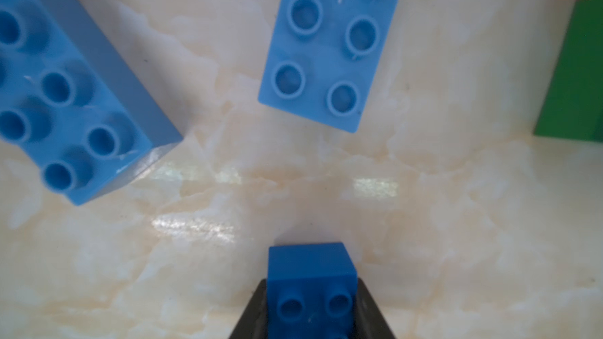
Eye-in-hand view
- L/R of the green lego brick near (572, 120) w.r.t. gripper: right
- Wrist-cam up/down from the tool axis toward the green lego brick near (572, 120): up
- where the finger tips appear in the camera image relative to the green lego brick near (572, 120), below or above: below
